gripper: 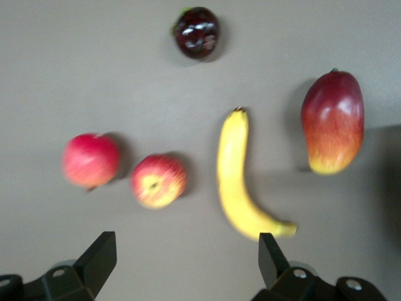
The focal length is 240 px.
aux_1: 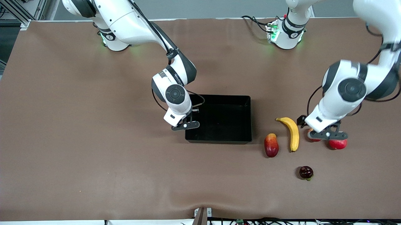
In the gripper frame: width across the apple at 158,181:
0.08 m.
